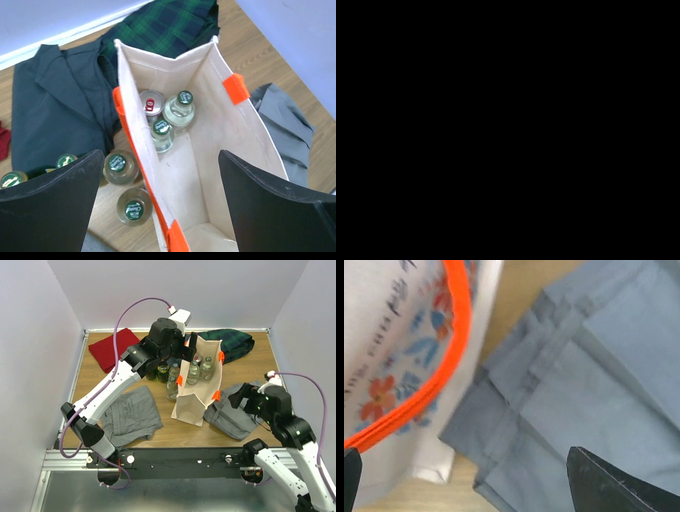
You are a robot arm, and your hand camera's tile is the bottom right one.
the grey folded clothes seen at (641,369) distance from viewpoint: 0.280 meters
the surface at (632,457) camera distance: 0.287 meters
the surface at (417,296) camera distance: 0.236 meters
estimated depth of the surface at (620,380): 0.290 meters
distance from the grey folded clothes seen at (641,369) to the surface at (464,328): 0.133 meters
